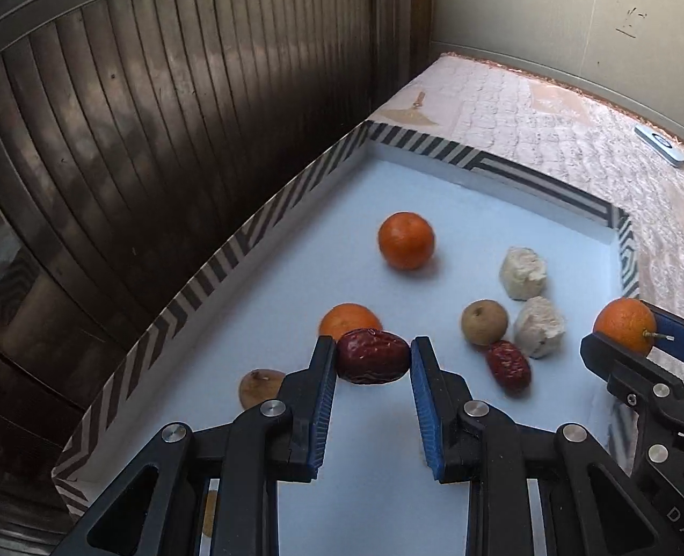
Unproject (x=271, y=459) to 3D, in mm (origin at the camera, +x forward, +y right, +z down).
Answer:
(67, -17, 42)

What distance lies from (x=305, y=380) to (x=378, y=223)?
149mm

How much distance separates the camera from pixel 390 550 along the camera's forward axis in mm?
106

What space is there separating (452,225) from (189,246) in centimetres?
25.2

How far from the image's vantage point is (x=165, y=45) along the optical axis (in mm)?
193

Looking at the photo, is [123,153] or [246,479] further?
[123,153]

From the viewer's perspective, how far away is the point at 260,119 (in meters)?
0.34

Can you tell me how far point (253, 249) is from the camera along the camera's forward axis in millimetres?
192

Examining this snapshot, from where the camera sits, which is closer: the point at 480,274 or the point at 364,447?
the point at 364,447

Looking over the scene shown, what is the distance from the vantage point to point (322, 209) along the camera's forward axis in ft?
0.76

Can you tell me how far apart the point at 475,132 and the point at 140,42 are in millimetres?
327

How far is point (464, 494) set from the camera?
11.8cm

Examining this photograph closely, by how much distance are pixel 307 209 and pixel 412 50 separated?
2.012ft

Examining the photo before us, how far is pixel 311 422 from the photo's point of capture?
77mm

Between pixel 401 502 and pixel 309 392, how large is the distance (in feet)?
0.27

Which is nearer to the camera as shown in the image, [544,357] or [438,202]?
[544,357]

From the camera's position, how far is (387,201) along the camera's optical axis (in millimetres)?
236

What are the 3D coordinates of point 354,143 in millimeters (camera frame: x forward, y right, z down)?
(244, 9, -105)

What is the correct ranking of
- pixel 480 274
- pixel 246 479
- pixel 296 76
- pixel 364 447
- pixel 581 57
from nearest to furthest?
pixel 246 479 < pixel 364 447 < pixel 480 274 < pixel 296 76 < pixel 581 57

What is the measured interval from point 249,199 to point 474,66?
444 mm

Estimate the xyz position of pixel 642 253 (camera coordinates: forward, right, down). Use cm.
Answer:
(18.9, 24.7, -1.8)

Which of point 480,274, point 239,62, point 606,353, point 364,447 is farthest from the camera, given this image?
point 239,62

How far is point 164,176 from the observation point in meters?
0.26
